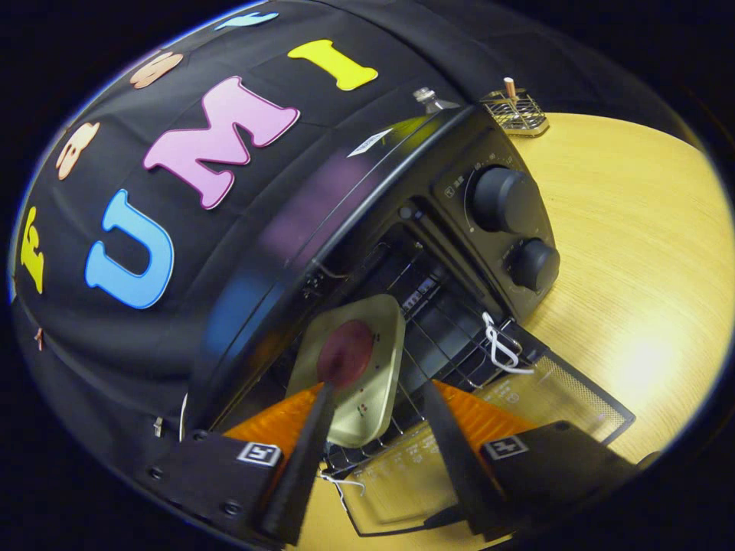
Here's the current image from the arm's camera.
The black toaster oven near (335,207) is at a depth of 0.103 m.
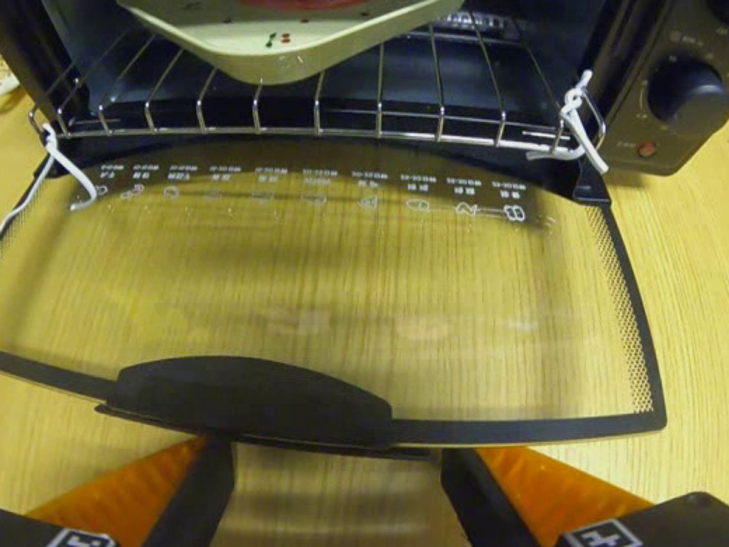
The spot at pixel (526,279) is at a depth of 0.188 m.
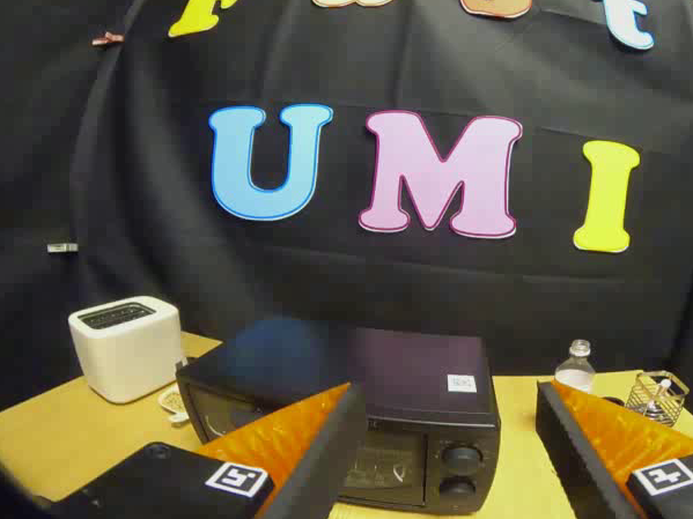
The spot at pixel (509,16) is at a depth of 0.711 m.
